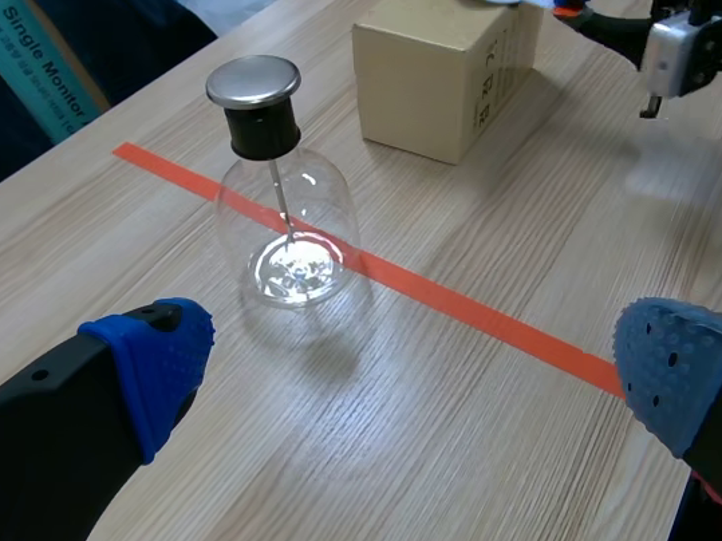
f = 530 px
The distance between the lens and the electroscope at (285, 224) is 0.33 m.
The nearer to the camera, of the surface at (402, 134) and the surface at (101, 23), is the surface at (402, 134).
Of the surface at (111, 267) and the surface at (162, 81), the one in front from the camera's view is the surface at (111, 267).
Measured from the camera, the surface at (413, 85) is 0.42 m away.
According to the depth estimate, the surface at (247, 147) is 0.29 m from the camera.
